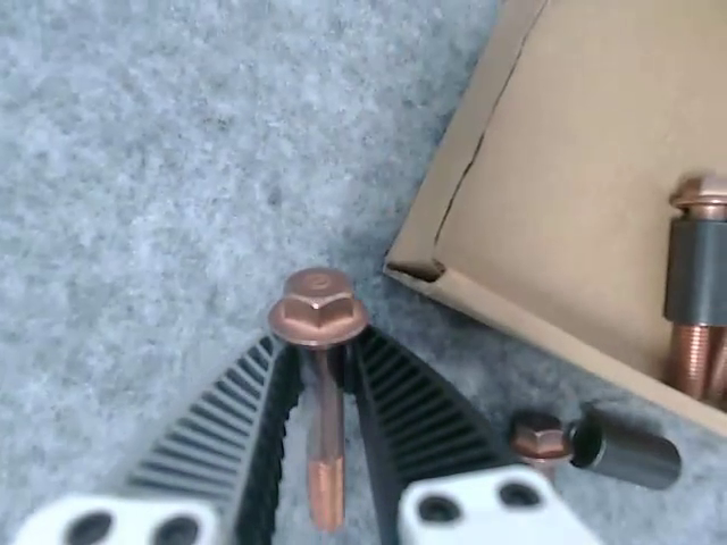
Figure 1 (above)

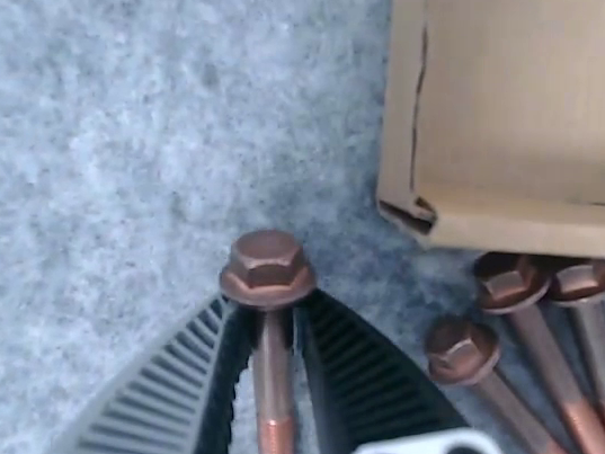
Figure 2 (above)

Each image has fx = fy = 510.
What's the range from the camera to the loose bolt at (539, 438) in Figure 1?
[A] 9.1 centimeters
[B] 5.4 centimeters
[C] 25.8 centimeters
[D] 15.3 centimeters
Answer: D
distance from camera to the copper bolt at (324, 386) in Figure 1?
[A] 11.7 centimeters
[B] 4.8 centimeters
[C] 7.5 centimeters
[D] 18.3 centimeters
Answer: A
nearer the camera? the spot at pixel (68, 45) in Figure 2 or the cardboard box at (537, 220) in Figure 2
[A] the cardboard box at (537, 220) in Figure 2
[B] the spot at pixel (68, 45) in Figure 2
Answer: A
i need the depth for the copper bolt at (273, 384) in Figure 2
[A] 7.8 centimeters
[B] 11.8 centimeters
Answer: B
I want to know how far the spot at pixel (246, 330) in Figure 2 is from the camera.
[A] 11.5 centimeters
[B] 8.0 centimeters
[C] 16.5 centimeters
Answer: A
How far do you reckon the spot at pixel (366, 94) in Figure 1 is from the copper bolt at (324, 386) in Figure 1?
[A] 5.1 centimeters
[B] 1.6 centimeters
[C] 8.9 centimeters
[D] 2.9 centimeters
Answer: C
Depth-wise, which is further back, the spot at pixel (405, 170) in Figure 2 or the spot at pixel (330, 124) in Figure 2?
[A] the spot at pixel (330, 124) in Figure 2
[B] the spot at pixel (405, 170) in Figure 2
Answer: A
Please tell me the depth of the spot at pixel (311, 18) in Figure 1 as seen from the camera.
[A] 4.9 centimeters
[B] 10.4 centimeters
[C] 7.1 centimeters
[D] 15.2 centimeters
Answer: D
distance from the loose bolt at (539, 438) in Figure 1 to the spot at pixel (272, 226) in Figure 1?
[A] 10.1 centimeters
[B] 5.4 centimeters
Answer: A
